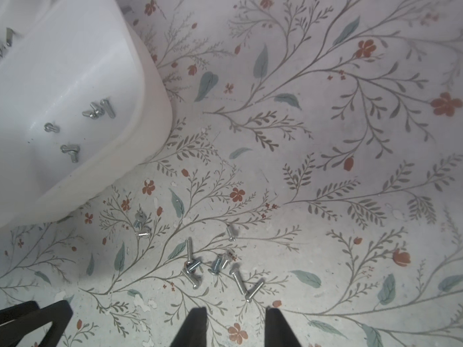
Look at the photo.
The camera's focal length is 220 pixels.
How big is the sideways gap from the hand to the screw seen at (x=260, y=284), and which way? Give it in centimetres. It comes to 2.3 cm to the right.
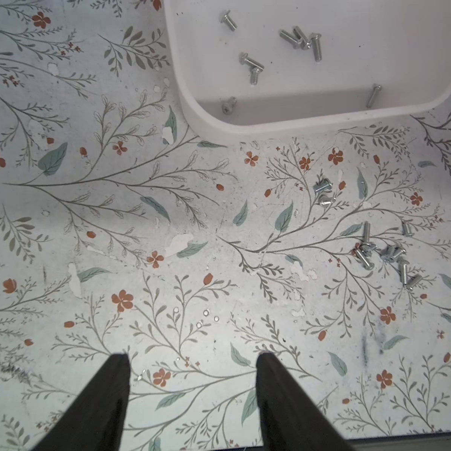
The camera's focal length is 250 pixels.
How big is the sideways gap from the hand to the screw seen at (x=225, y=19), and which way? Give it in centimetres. It comes to 2.7 cm to the right.
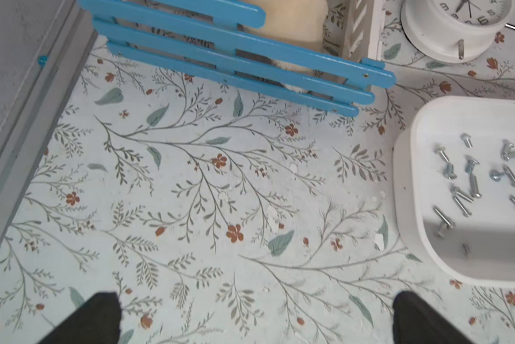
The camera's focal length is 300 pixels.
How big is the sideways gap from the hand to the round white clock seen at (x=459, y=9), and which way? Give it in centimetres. It comes to 23.1 cm to the right.
